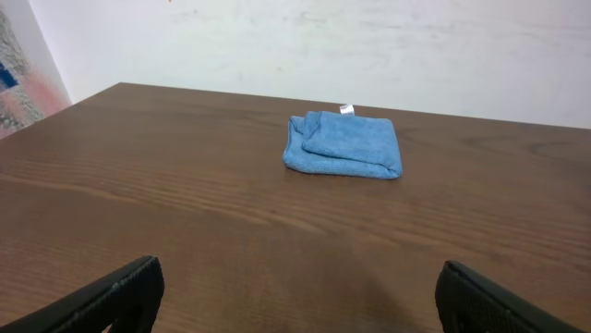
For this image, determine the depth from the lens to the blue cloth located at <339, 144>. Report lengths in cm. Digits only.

41.7

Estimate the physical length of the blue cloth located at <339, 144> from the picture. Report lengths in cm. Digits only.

15.5

